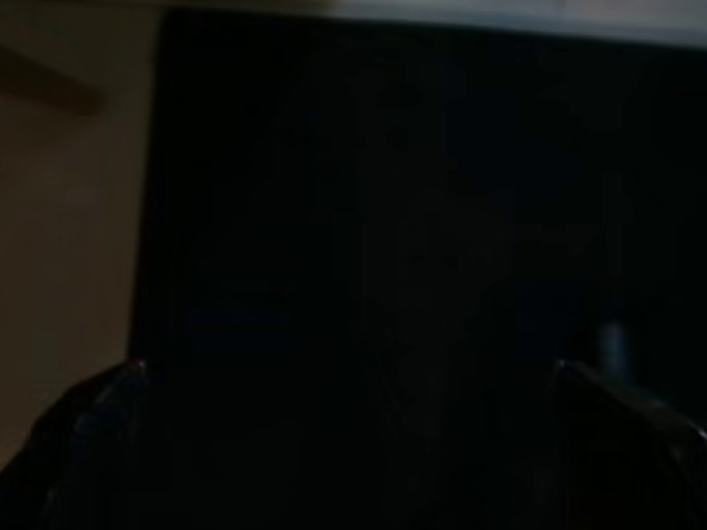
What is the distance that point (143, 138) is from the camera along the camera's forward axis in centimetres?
57.0

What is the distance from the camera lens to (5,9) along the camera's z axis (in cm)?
59.8

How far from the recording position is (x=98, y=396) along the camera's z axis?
8.9 centimetres

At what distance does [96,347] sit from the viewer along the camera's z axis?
0.546 m

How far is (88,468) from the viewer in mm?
81

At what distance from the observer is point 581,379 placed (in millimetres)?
105

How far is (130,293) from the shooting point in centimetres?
55.3

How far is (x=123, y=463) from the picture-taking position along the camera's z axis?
0.096 m
